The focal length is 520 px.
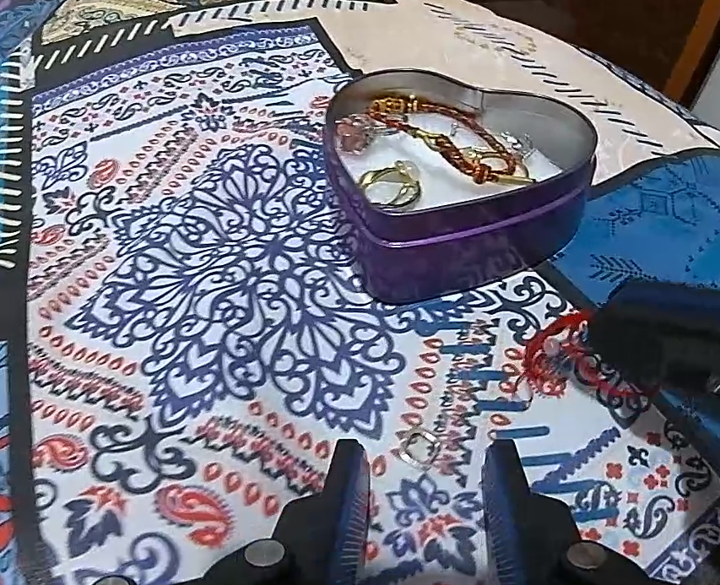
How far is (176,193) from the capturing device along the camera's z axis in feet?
0.648

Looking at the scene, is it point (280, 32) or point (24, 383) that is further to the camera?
point (280, 32)

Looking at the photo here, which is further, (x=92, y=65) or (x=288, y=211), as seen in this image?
(x=92, y=65)

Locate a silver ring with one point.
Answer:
[418,448]

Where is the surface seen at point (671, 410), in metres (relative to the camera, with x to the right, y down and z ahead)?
(0.093, 0.035, 0.132)

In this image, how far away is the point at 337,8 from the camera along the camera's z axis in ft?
0.985

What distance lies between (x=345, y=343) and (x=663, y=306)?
9.0 cm

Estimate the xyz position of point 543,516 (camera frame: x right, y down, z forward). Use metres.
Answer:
(0.033, 0.041, 0.084)

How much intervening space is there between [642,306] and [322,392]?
3.50 inches

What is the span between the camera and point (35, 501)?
0.093 m

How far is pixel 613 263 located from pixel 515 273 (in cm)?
3.7

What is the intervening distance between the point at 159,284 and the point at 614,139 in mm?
207

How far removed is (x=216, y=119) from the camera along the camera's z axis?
23.1 cm

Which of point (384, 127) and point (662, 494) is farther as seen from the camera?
point (384, 127)

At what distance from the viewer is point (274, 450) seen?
120mm

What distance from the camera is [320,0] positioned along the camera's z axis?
0.987 ft

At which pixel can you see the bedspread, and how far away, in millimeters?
[225, 306], 156 millimeters

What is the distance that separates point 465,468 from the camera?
0.127 meters

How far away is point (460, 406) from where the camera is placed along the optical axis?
13.8 centimetres
